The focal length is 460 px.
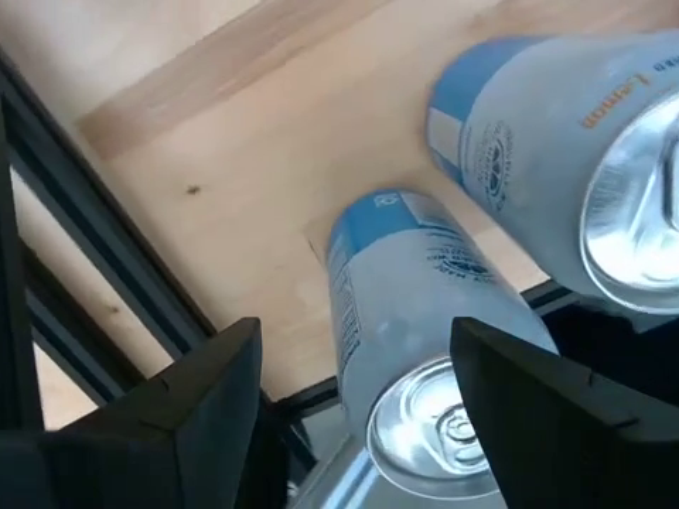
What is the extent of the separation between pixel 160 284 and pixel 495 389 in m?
0.196

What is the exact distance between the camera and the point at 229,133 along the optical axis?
21.7 cm

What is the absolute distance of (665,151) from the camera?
102 millimetres

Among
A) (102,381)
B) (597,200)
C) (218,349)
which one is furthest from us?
(102,381)

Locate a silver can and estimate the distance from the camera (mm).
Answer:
(415, 382), 124 mm

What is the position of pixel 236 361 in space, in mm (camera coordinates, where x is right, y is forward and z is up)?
(-19, 81, -19)

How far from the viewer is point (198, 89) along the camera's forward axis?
0.207 m

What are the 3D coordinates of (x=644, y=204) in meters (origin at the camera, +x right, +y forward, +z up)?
(0.069, 0.107, 0.011)

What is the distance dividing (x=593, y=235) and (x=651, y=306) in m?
0.025

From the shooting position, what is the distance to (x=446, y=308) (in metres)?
0.130

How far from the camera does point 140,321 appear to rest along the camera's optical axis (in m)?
0.240

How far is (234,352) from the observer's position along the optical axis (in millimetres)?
82

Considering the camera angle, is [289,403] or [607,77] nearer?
[607,77]

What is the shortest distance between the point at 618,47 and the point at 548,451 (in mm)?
98

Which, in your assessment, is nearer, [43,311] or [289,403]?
[43,311]

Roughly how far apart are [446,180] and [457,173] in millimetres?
56

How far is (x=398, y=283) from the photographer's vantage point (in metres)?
0.147

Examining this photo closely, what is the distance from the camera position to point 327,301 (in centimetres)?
26.2
